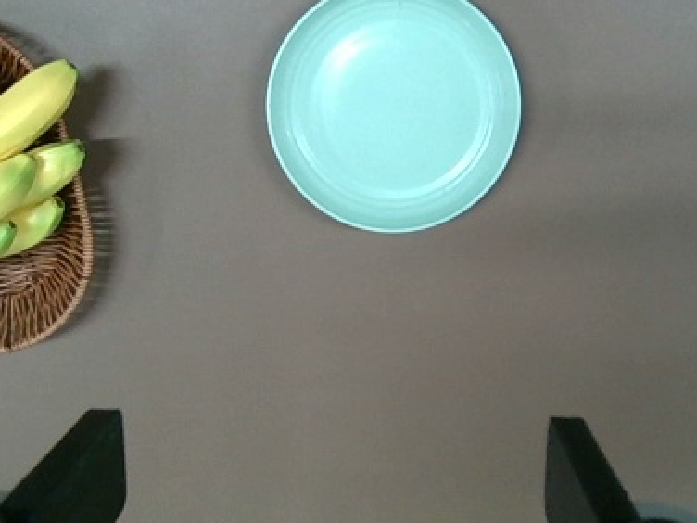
In this image, the mint-green plate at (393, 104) sits on the gripper's right.
The z-distance from the camera to the mint-green plate is 57.9 centimetres.
